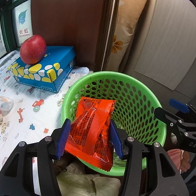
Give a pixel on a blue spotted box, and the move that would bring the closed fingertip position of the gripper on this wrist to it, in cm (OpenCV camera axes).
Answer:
[43, 70], offset (-12.0, -10.1, 6.3)

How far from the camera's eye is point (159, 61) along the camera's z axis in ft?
1.423

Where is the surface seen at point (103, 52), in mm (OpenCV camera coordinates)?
(27, -180, 341)

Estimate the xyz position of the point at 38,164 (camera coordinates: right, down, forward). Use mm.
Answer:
(-39, 45, 41)

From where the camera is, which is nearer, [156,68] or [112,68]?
[156,68]

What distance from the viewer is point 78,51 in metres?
0.302

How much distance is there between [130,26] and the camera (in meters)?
0.400

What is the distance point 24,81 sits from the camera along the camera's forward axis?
0.805 feet

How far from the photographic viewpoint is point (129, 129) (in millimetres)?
343

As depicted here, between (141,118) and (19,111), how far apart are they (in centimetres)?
40.0

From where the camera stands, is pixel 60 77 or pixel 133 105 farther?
pixel 133 105

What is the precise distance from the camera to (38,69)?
0.196 m

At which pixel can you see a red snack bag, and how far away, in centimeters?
[92, 133], 10.0 centimeters

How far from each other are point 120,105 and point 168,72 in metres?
0.417

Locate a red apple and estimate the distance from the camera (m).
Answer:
(33, 48), 0.173 m

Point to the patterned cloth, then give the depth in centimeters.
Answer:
(18, 120), 18.9 centimeters

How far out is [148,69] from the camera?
500 millimetres

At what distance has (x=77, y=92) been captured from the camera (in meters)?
0.229

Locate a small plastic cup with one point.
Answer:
[4,104]

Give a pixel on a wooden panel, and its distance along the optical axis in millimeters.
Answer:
[66,30], 242 millimeters

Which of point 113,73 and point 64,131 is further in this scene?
point 113,73

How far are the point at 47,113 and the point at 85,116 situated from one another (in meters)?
0.162

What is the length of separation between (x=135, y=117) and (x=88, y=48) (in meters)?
0.297
